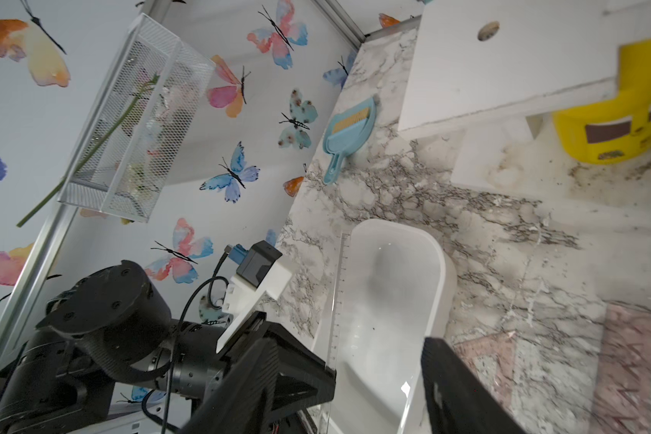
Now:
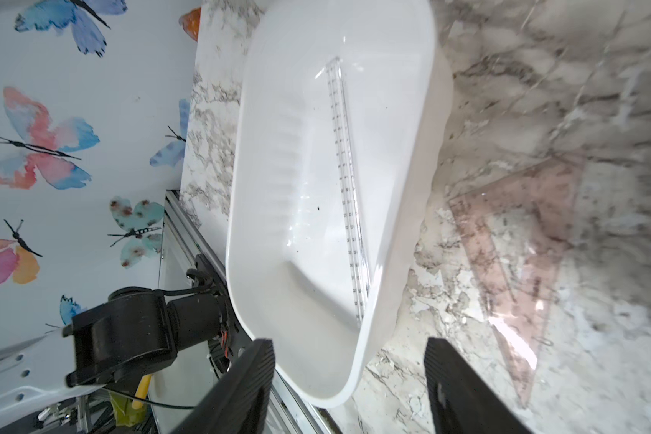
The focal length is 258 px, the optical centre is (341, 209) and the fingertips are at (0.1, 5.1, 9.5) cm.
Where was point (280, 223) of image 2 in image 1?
[344, 332]
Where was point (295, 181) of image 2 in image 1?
[357, 305]
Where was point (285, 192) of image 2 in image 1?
[350, 311]
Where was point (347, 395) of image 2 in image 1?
out of view
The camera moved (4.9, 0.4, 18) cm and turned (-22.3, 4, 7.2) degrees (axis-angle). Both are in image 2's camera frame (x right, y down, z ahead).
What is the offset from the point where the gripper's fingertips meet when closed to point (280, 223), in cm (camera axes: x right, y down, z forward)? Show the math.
Same point in image 1: (344, 332)
Lens distortion: small
Without the rotation = (344, 332) rotated by (22.3, -4, -7.2) degrees = (334, 223)
Parallax in x = 334 - 280 = 54 px
Pixels from centre = 334 - 341 = -7 px
Depth = (focal length · move right - pixels from centre · move ahead) / parallax = (258 · 4.9 - (-7) · 18) / 54 = (1264.2 - (-126)) / 54 = 1390.2 / 54 = 25.7 cm
Right of the camera = (x - centre x) · depth / focal length = (280 - 341) · 25.7 / 258 = -6.1 cm
Down from the camera = (y - centre y) · depth / focal length = (223 - 209) · 25.7 / 258 = 1.4 cm
From the fingertips = (right, down, depth) - fingertips = (-6.1, 1.4, 25.7) - (0.1, 5.1, 9.5) = (-6.2, -3.7, 16.2) cm
Between the fingers? no
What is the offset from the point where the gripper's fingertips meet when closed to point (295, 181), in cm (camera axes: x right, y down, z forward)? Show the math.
Same point in image 1: (357, 305)
Lens distortion: small
Without the rotation = (357, 305) rotated by (22.3, -4, -7.2) degrees = (343, 199)
Parallax in x = 343 - 295 = 48 px
Pixels from centre = 343 - 341 = 2 px
Depth = (focal length · move right - pixels from centre · move ahead) / parallax = (258 · 4.9 - 2 · 18) / 48 = (1264.2 - 36) / 48 = 1228.2 / 48 = 25.6 cm
Right of the camera ≈ -4.6 cm
Down from the camera ≈ -2.6 cm
From the fingertips = (right, down, depth) - fingertips = (-4.6, -2.6, 25.6) - (0.1, 5.1, 9.5) = (-4.7, -7.7, 16.1) cm
Between the fingers? no
